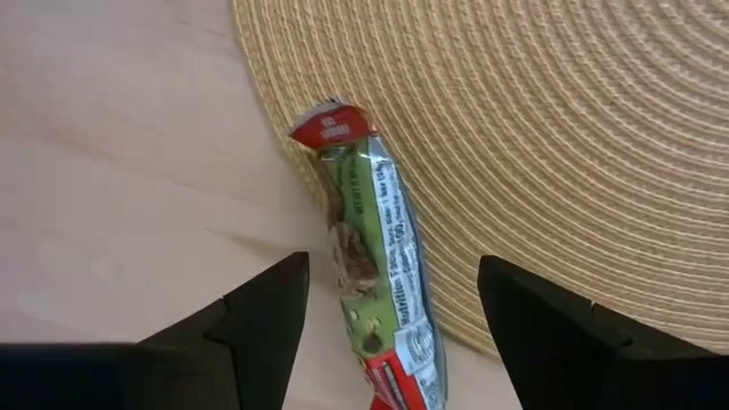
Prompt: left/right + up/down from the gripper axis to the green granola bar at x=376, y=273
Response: Left by 0.007 meters and down by 0.007 meters.

